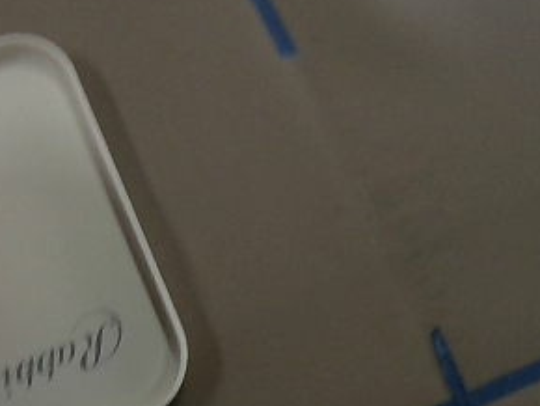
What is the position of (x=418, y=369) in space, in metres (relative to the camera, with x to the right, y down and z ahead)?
(0.074, 0.083, 0.426)

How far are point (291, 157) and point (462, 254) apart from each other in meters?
0.10

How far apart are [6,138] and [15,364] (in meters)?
0.12

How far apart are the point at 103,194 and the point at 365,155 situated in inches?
5.45

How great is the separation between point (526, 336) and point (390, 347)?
2.66 inches

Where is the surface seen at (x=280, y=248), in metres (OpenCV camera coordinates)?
(0.005, 0.024, 0.445)

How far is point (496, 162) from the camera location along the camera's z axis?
17.60 inches

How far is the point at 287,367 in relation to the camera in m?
0.43

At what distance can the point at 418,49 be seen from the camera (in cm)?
46.5

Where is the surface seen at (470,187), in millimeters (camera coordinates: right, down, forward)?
(103, -8, 445)

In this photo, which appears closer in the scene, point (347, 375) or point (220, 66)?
point (347, 375)

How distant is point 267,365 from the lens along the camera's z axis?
43.2 centimetres

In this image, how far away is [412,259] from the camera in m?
0.44

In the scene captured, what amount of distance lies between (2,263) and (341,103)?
0.20 meters

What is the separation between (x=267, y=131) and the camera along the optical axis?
460mm

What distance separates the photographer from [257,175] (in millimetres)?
455

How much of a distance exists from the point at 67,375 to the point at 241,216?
119 millimetres

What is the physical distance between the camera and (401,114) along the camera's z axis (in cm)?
45.7

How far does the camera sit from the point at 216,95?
0.47m

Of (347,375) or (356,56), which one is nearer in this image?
(347,375)
